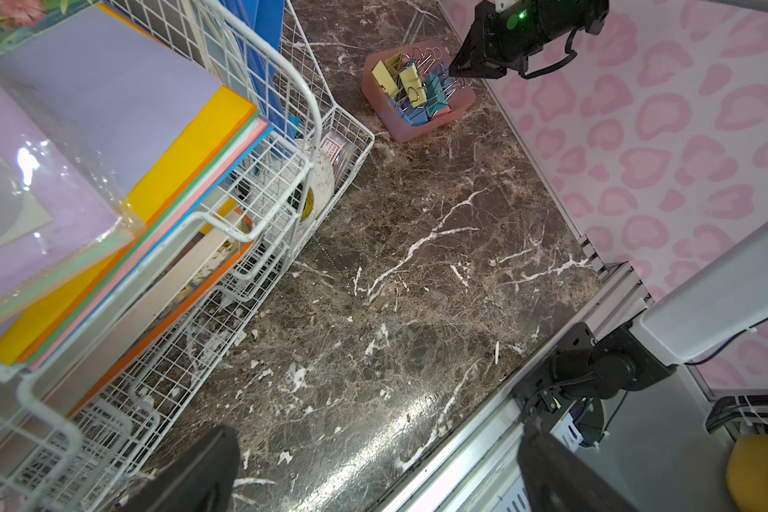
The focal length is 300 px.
I need to move sideways to line up with the marble near (443, 265), and the move is 9.8 cm right.
In the gripper's forward direction, the gap from the tips to the marble near (443, 265) measures 34.2 cm.
